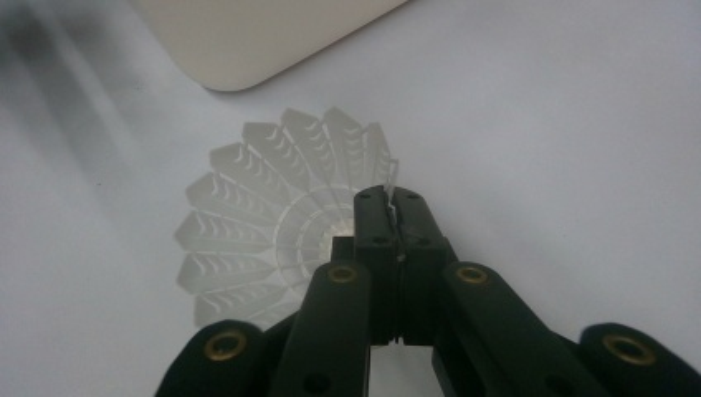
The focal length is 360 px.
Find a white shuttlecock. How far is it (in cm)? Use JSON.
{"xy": [271, 202], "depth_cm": 16.5}
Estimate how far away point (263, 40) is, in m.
0.183
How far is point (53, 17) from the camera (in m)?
0.246
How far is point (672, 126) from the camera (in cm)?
19.7
